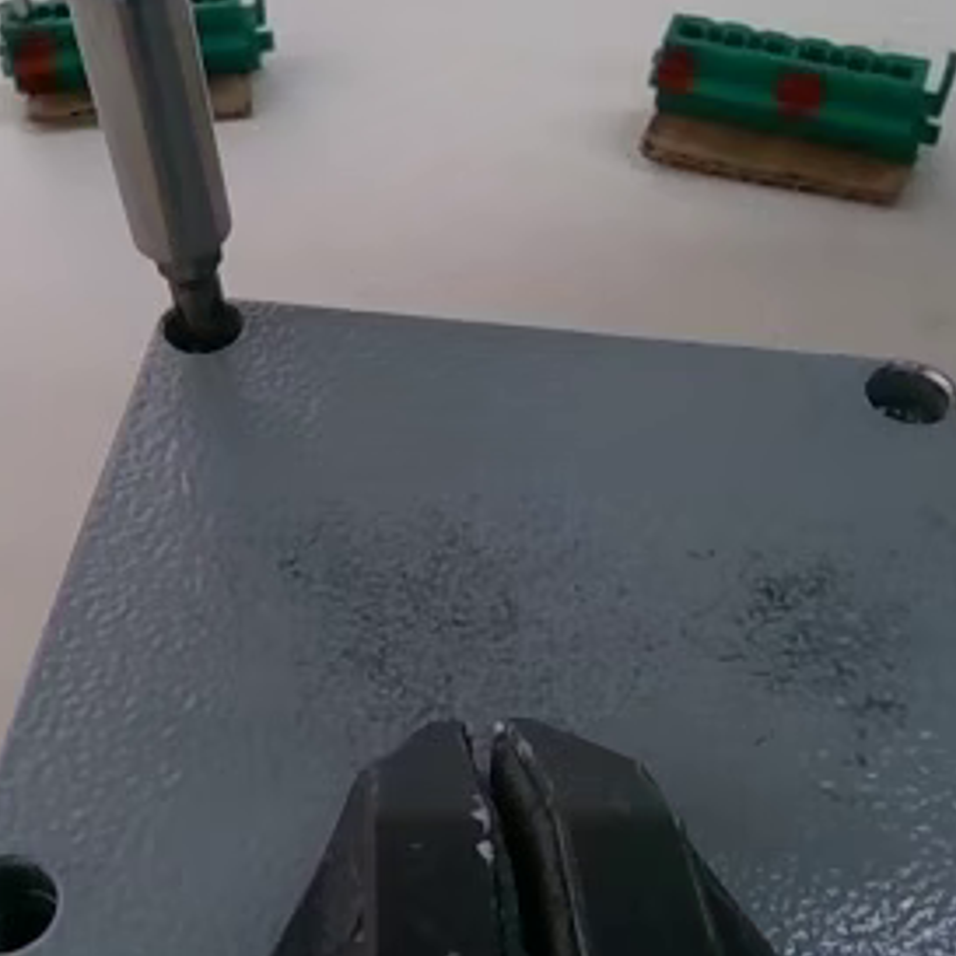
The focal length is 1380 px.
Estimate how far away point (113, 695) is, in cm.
10.7
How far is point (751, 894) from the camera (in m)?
0.096
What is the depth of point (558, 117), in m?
0.240
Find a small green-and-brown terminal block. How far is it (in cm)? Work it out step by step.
Location: (789, 110)
Opposite edges: (658, 90), (938, 131)
Size in the image = √((938 − 658)² + (131 − 90)²) = 283 px
Real size ≈ 4.6 cm
Distance = focal length × real size / size in the image = 1380 × 4.6 / 283 = 22.4 cm
